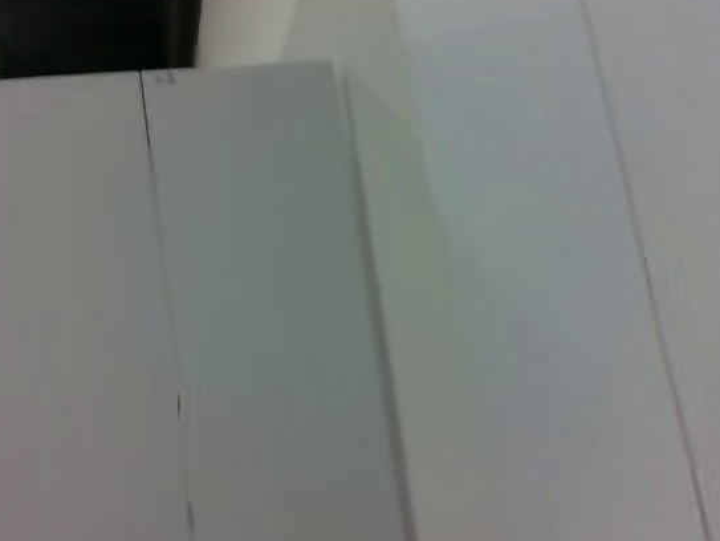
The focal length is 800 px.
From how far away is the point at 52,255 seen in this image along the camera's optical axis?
1.28m

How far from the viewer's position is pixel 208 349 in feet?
4.21

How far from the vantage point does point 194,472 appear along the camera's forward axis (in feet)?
4.07

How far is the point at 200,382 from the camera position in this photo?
126.9 centimetres

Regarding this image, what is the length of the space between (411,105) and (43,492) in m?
0.79

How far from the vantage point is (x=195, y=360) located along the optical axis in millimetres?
1276

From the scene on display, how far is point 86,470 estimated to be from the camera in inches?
48.05

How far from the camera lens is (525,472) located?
86.1 centimetres

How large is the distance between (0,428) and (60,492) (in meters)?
0.13

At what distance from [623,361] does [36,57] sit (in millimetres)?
4289

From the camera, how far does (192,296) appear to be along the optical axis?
4.255 ft

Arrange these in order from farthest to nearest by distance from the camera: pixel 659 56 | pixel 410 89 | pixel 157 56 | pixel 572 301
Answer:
pixel 157 56, pixel 410 89, pixel 572 301, pixel 659 56

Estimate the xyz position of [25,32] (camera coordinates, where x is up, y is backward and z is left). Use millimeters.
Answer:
(1262, -4307, 1771)

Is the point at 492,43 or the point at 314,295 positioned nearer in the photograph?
the point at 492,43

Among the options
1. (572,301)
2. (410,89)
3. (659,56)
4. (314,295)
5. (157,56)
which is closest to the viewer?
(659,56)

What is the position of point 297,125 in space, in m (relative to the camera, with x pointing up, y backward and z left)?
(0.249, -1.382, 0.107)

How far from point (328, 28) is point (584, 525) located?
0.95m

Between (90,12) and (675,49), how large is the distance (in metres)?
4.30

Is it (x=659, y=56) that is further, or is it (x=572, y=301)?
(x=572, y=301)

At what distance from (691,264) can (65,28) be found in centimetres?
435.6

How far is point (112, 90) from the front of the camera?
1.36m

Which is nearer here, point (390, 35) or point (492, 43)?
point (492, 43)

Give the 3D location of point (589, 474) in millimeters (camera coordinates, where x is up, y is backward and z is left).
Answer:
(-189, -749, -213)
